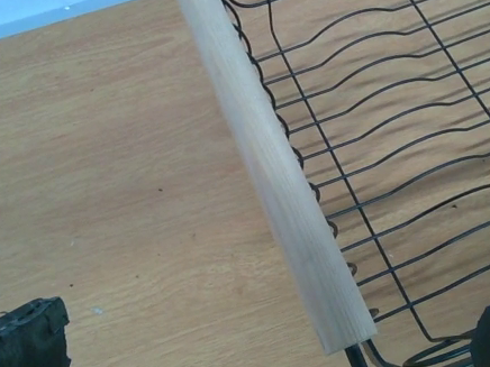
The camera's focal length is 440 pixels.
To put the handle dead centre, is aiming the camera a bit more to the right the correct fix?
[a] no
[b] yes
[b] yes
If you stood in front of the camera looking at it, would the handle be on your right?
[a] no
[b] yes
[a] no
